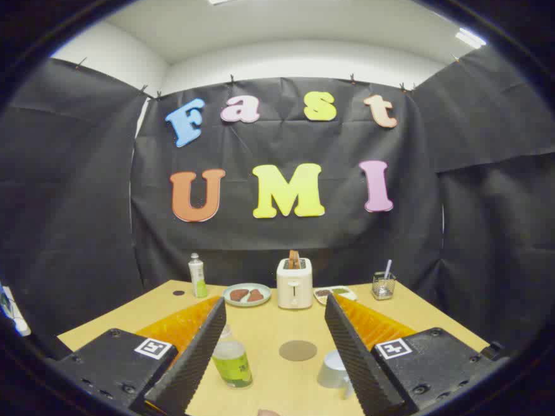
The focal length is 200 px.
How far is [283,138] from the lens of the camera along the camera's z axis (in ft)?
3.395

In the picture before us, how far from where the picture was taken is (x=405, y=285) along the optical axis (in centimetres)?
88.2

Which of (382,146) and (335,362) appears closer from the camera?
(335,362)

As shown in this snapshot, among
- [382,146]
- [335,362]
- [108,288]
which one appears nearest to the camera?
[335,362]

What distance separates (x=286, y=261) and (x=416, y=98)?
4.740 ft

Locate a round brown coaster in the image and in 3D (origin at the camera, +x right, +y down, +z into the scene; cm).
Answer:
(298, 350), at (5.6, 41.4, 39.0)

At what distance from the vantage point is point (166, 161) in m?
1.028

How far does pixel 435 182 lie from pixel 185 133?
1510 millimetres

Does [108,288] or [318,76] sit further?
[318,76]

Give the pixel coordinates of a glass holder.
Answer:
(383, 285)

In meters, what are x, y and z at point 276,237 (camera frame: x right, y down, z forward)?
(-0.003, 0.157, 0.954)

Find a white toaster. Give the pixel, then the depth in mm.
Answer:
(294, 283), 655 mm

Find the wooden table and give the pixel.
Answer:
(268, 384)

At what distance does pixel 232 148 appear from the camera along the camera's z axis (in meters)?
1.040

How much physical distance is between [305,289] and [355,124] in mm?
1014

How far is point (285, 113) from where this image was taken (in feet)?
3.437

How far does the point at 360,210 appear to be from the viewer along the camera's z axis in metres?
0.947

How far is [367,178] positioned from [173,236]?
106.5cm

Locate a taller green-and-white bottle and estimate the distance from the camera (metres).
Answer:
[196,276], 0.723 metres

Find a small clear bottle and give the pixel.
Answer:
(232, 362)

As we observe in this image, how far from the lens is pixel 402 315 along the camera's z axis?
0.479m

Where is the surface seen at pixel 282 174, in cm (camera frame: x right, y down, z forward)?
(2.6, -19.3, 101.1)

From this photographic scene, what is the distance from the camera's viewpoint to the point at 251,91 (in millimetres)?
1071
